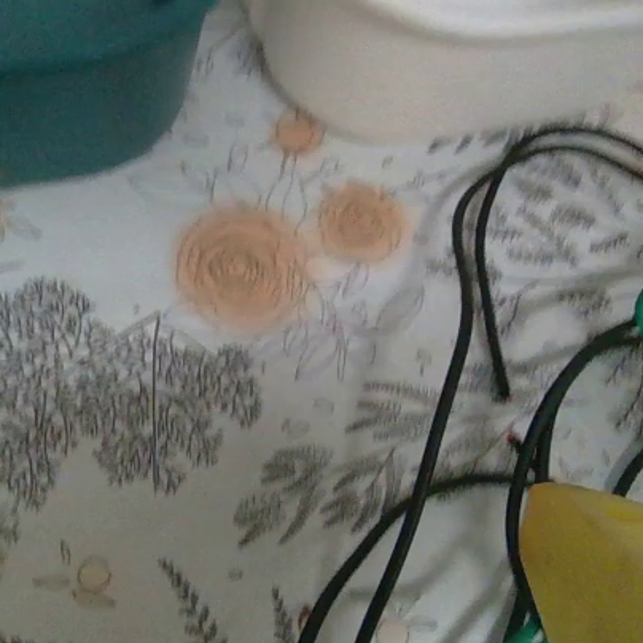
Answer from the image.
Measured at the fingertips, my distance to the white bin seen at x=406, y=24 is 11.9 cm.
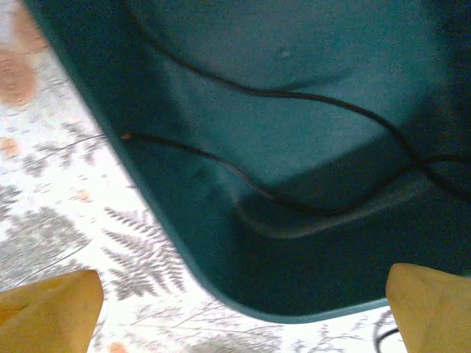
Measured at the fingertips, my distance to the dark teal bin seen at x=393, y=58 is 13.7 cm.
